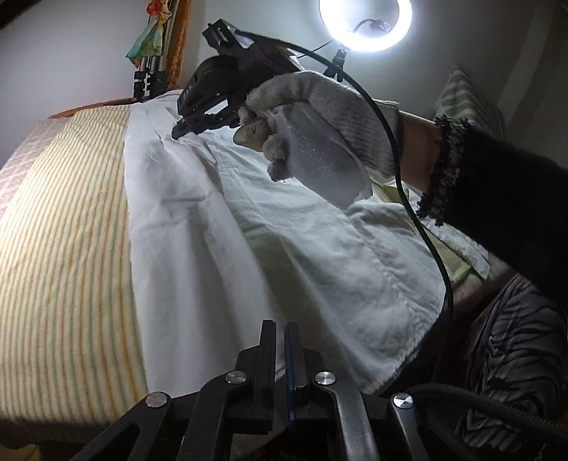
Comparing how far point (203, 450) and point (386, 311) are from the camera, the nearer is point (203, 450).
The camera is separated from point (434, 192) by 16.1 centimeters.
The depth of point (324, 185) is 18.1 centimeters.
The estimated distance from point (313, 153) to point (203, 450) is 17.7 centimeters.
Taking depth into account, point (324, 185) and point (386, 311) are 13.3 centimeters apart.
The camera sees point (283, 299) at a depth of 18.7 centimeters.
